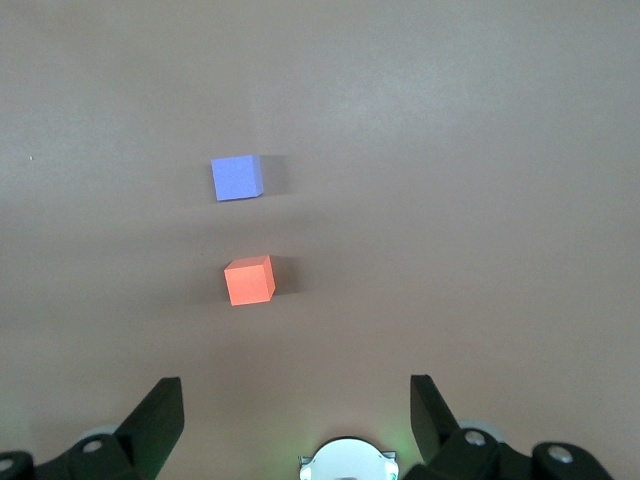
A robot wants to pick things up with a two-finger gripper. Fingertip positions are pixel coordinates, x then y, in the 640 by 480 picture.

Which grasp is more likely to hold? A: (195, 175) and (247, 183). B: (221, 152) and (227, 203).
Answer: B

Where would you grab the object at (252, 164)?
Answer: [[235, 151], [243, 202]]

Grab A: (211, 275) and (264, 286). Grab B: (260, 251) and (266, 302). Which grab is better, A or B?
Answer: B

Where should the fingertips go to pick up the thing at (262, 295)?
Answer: [[240, 253], [254, 304]]

